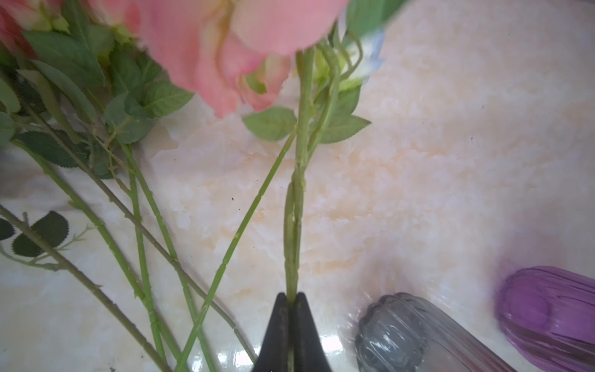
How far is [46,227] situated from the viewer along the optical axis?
0.615ft

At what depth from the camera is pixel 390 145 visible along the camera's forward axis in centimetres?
25.2

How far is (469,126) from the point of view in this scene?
10.72 inches

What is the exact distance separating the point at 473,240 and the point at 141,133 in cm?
38.9

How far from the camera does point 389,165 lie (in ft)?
0.819

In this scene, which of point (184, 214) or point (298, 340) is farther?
point (184, 214)

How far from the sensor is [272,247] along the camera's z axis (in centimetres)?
22.0

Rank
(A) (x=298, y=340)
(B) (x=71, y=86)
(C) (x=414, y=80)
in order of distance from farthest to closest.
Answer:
(C) (x=414, y=80), (B) (x=71, y=86), (A) (x=298, y=340)

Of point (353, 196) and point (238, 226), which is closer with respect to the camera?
point (238, 226)

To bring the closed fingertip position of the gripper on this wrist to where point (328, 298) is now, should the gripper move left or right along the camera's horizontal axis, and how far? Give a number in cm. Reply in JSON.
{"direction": "right", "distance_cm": 4.3}

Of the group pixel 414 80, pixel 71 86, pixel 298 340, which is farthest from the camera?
pixel 414 80

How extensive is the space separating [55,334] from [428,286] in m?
0.377

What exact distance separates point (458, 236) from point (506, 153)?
13.0 centimetres

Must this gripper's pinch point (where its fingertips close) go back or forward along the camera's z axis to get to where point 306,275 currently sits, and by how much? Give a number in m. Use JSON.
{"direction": "forward", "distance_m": 0.128}

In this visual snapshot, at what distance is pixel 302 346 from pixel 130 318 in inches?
8.33

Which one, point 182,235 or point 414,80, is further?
point 414,80

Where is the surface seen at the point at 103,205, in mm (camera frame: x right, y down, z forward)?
(-177, 17, 198)

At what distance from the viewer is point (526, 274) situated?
243mm

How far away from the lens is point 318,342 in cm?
6.6

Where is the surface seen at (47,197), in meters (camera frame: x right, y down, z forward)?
(-0.223, 0.010, 0.192)

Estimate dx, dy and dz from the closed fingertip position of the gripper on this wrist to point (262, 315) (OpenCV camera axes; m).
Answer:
(-0.027, 0.073, 0.118)

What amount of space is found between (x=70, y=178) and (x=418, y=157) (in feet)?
1.219

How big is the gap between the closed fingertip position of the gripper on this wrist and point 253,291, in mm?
134

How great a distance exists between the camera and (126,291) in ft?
0.640

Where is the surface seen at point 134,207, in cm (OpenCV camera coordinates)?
(-14.9, 1.9, 20.0)

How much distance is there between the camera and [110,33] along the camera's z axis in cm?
17.8

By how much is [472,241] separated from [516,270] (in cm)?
7.3
